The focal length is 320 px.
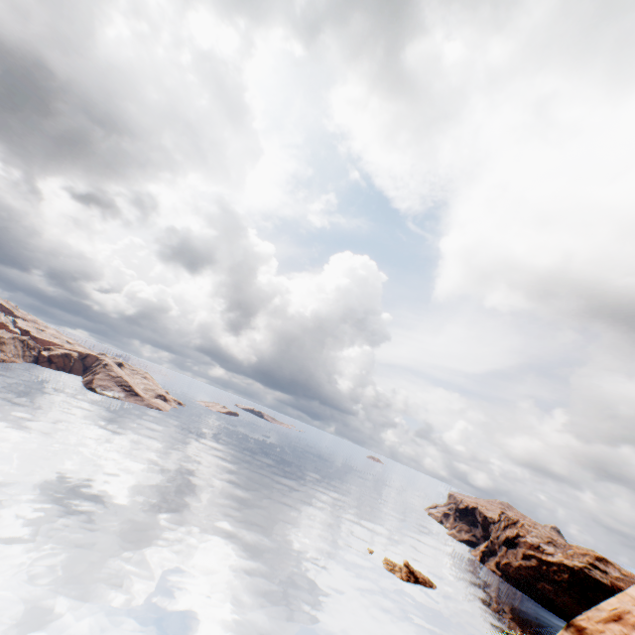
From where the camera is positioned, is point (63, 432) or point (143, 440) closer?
point (63, 432)

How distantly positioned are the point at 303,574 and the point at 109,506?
28932 millimetres

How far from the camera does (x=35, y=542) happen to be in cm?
3200

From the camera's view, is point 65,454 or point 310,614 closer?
point 310,614

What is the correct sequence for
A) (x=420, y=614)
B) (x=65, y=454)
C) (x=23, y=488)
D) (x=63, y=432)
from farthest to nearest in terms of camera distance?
(x=63, y=432) > (x=65, y=454) > (x=420, y=614) > (x=23, y=488)

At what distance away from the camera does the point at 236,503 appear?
62656mm

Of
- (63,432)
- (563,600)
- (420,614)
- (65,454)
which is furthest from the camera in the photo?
(563,600)

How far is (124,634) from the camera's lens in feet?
85.1

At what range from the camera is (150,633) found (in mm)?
26922

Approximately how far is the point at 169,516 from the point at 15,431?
33.3 meters

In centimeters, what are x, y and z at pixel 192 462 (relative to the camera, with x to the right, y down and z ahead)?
(-3030, 3537, 7725)

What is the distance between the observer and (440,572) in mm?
68938

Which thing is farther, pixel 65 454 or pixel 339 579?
pixel 65 454

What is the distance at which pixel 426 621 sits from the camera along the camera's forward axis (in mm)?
46625

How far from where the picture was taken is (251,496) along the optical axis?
2753 inches

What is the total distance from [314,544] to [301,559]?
27.5 ft

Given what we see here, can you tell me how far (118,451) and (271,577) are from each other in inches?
1660

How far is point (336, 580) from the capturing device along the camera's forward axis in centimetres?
4816

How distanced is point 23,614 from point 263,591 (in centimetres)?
2385

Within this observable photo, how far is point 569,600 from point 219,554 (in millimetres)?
77834

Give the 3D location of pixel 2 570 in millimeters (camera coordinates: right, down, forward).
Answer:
(-27177, 21784, 27391)

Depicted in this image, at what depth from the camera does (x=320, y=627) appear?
1422 inches

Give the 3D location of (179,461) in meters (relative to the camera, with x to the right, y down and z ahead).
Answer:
(-32.23, 33.62, 73.94)
